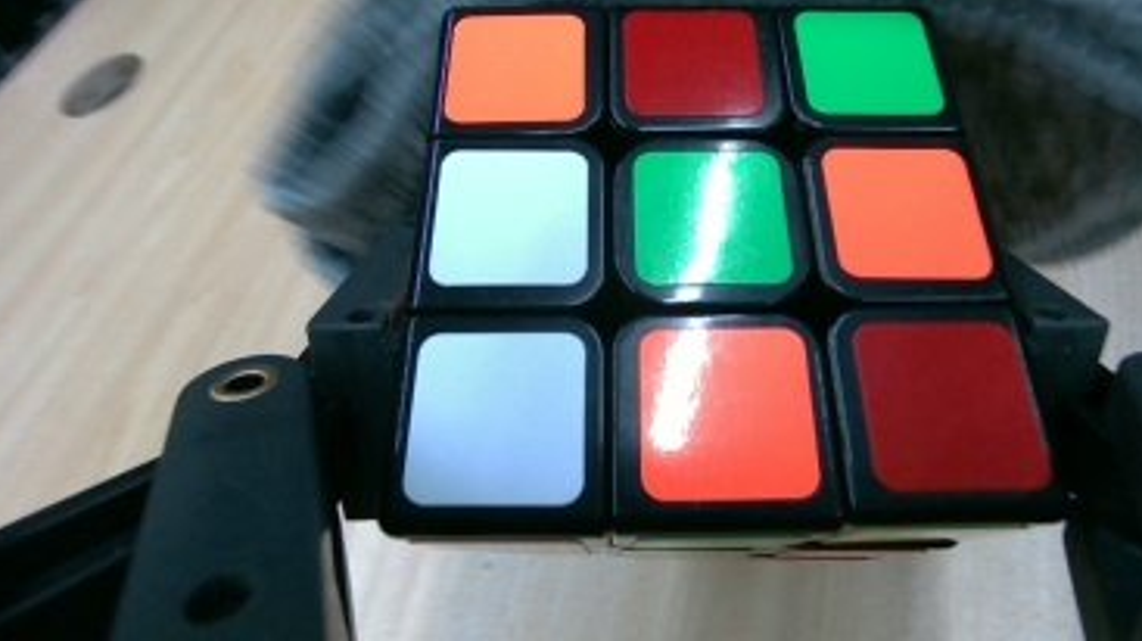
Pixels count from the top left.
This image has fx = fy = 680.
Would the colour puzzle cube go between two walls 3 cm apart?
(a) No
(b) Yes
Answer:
a
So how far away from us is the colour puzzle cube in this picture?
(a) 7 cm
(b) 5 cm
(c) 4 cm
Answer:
a
